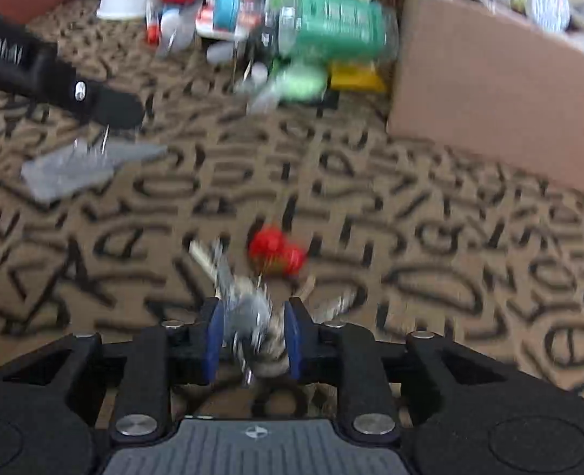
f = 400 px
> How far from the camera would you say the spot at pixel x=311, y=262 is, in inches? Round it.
About 8 in
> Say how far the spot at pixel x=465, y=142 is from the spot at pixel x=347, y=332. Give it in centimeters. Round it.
About 25 cm
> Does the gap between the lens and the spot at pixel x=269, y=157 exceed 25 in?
Nope
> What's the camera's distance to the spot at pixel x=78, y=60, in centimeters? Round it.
About 36 cm
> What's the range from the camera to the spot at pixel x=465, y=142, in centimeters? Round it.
About 30 cm
